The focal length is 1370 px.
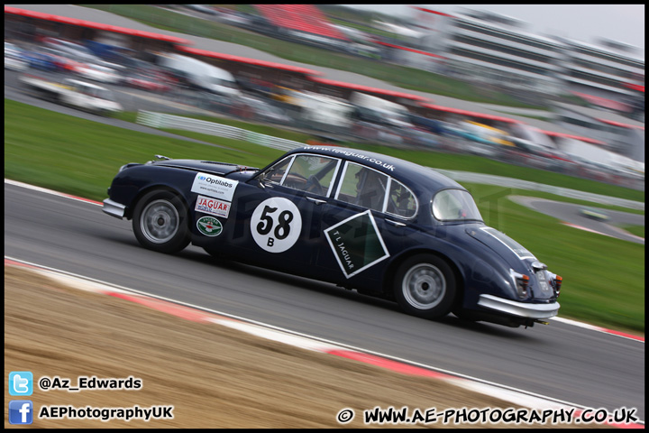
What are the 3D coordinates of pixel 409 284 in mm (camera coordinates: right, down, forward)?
(894, 714, 14336)

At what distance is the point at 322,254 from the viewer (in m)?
14.6

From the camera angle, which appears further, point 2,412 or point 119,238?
point 119,238

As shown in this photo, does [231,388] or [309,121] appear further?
[309,121]

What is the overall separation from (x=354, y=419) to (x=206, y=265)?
7504 millimetres

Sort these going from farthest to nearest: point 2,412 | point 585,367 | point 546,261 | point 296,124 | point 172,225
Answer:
point 296,124
point 546,261
point 172,225
point 585,367
point 2,412

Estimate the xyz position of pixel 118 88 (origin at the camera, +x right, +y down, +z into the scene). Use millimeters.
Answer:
(-9798, -6068, 65000)

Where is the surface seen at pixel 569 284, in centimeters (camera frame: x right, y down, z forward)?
(406, 113, 2267)

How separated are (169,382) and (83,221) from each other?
10450mm

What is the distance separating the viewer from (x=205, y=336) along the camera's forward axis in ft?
34.1

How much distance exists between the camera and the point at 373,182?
1485cm

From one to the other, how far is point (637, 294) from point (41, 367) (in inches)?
683

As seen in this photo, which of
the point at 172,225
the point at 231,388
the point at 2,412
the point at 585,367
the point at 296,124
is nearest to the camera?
the point at 2,412

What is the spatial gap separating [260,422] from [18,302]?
3.28 m

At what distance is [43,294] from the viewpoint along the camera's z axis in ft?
36.4

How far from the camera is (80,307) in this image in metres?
10.7

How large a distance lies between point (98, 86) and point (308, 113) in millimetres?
20071

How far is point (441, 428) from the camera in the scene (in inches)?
338

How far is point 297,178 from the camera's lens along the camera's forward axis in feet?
50.2

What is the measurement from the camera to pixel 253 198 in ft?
49.9

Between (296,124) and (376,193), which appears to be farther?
(296,124)

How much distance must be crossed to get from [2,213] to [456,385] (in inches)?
318

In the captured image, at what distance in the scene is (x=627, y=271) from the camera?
96.4 ft
